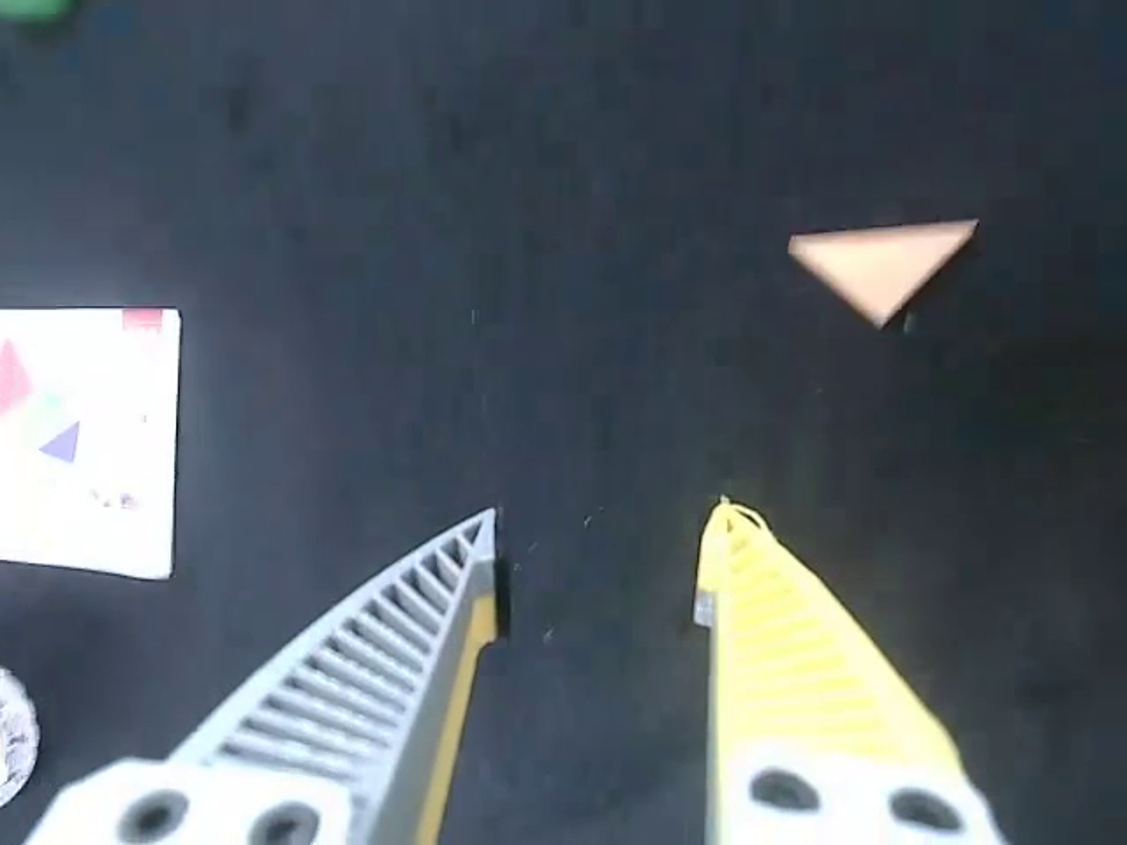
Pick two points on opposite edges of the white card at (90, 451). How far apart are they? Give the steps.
Physical size: about 10.2 cm
Endpoints: (90, 308), (90, 569)
Size in the image = 569 - 308 = 261 px
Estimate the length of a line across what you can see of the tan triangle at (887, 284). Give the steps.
Physical size: about 2.8 cm
Endpoints: (882, 227), (891, 323)
Size in the image = sqrt((891 - 882)^2 + (323 - 227)^2) = 96 px
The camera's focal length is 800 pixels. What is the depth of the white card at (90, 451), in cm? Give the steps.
Distance from the camera = focal length * physical size / size in the image = 800 * 10.2 / 261 = 31.3 cm
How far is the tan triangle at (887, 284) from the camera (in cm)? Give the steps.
Distance from the camera = focal length * physical size / size in the image = 800 * 2.8 / 96 = 23.3 cm
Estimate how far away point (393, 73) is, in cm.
27.9
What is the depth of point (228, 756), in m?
0.081
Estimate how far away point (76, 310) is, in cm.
31.6
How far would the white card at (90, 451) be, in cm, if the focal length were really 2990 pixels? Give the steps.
Distance from the camera = focal length * physical size / size in the image = 2990 * 10.2 / 261 = 116.9 cm
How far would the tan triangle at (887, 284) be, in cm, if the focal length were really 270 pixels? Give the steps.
Distance from the camera = focal length * physical size / size in the image = 270 * 2.8 / 96 = 7.9 cm
